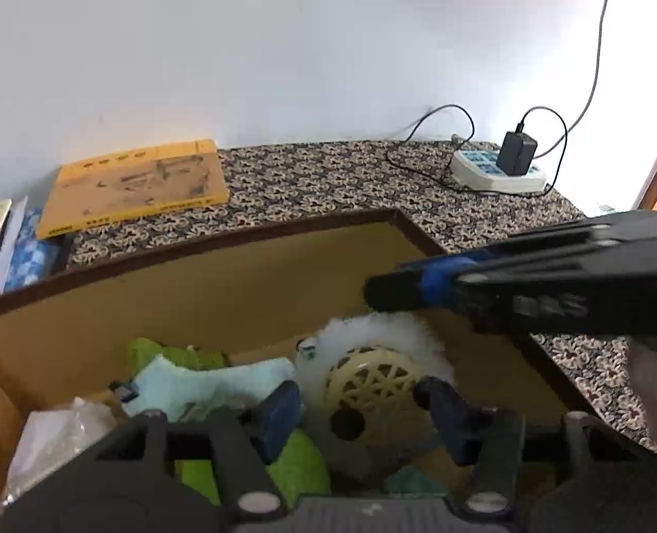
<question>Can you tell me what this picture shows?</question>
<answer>Dark gripper fingers reach over an open brown box holding a fluffy white item and other soft-looking things, on a table with a patterned cover near a power strip.</answer>
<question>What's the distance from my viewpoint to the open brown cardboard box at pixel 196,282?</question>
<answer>Around 23.7 cm</answer>
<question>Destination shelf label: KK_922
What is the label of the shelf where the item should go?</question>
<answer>KK_922</answer>
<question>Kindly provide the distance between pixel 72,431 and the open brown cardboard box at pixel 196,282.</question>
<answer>Around 12.0 cm</answer>
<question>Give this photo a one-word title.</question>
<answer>Reaching</answer>
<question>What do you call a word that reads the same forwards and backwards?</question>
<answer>A word that reads the same in both directions is called a palindrome.</answer>
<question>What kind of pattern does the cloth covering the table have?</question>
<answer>A dense, repeating dark and beige pattern</answer>
